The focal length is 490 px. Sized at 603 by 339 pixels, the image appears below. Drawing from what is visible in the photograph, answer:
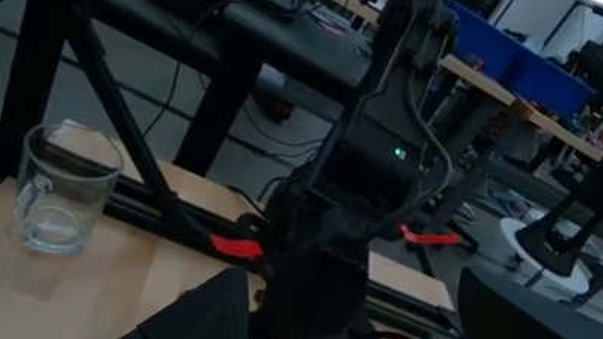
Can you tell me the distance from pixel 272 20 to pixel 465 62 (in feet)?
5.503

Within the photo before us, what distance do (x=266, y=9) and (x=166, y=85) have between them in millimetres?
1849

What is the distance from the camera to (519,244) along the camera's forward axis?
178.0cm

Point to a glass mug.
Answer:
[64,205]

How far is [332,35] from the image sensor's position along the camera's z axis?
1.226m

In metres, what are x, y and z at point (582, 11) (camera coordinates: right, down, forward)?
(2.995, -1.683, 5.271)

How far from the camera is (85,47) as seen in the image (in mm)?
562

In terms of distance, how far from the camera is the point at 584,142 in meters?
2.396

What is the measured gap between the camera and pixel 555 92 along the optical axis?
2539 mm

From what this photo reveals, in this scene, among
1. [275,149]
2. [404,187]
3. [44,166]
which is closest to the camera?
[404,187]

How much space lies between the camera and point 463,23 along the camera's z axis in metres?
2.427

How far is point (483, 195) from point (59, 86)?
2.303 m

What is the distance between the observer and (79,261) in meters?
0.566

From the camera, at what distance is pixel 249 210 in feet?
2.682

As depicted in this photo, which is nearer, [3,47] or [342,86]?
[342,86]

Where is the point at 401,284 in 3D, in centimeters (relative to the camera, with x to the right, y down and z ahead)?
(18.1, 20.6, 87.0)

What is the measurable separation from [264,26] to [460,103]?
1967 mm

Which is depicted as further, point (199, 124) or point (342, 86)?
point (199, 124)
